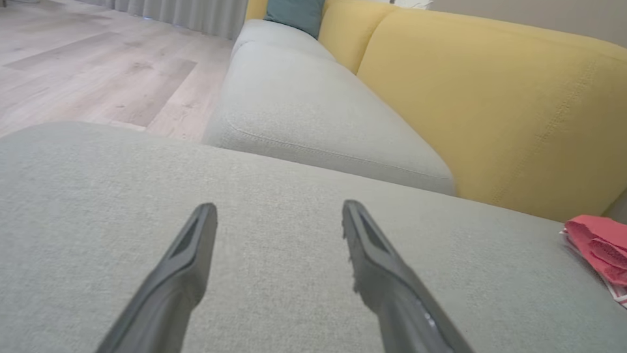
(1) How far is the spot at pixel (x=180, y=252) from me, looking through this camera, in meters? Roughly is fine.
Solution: 0.08 meters
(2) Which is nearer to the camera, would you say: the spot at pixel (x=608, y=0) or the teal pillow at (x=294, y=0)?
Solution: the spot at pixel (x=608, y=0)
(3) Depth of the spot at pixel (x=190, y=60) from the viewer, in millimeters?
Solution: 2245 millimeters
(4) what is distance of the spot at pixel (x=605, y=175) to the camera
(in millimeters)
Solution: 699 millimeters
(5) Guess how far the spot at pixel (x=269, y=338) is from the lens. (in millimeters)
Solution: 208 millimeters
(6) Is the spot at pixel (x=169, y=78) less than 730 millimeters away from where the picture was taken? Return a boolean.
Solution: false
